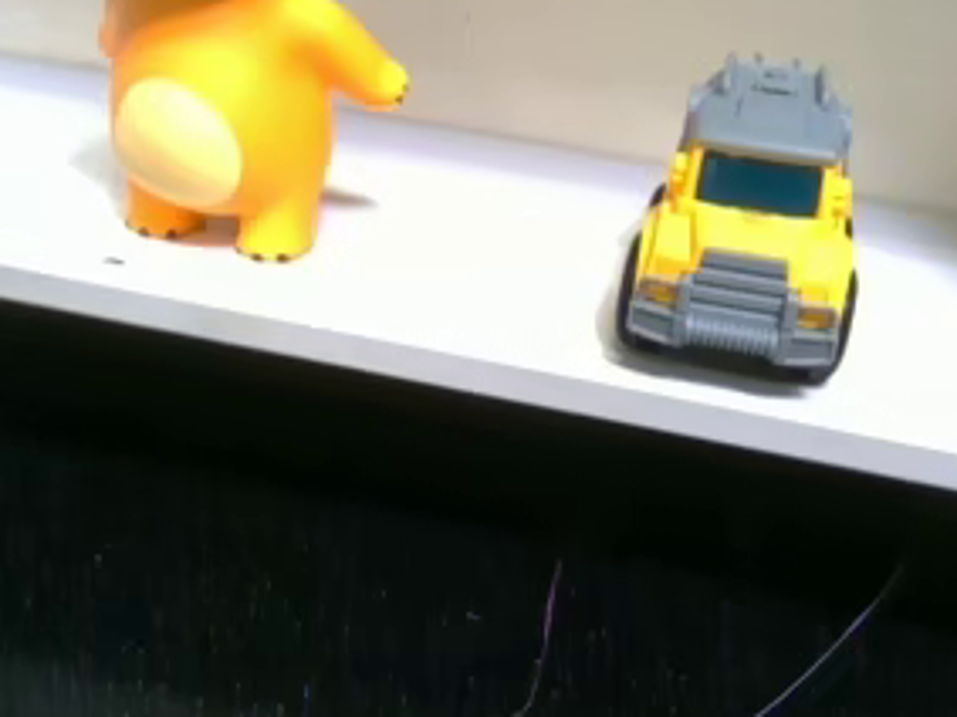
1. In this image, is the yellow truck narrower than 4.2 cm?
no
